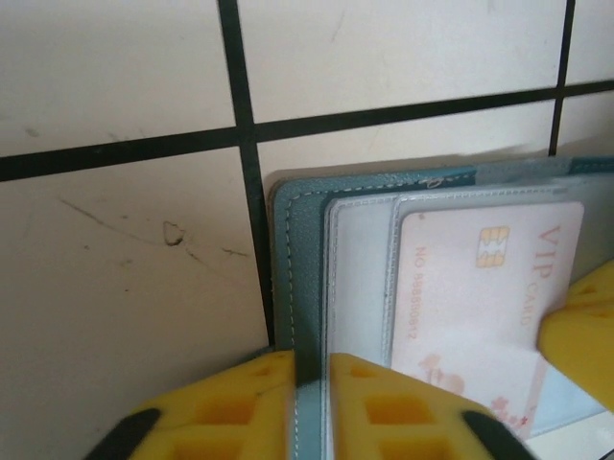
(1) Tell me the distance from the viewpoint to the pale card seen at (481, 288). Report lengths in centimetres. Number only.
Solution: 10.5
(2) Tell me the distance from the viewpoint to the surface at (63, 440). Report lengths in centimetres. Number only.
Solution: 7.9
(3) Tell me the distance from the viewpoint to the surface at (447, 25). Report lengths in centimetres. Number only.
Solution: 9.1
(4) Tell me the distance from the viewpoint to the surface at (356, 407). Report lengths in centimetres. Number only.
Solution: 6.5
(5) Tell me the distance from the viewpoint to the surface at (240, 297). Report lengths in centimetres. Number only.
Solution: 8.8
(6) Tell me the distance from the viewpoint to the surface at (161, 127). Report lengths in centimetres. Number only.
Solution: 7.1
